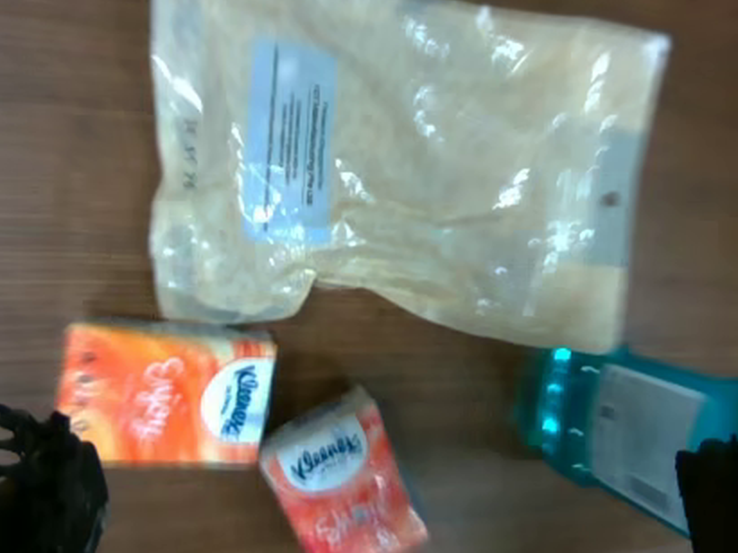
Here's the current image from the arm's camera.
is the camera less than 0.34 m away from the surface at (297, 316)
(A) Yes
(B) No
A
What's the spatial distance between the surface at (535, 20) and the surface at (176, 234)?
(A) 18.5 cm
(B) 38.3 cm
A
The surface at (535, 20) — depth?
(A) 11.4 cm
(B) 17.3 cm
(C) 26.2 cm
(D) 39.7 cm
C
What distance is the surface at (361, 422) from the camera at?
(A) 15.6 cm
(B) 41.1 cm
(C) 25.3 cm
C
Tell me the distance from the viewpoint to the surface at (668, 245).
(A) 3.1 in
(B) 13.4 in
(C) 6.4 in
B
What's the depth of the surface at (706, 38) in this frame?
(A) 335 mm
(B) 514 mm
A
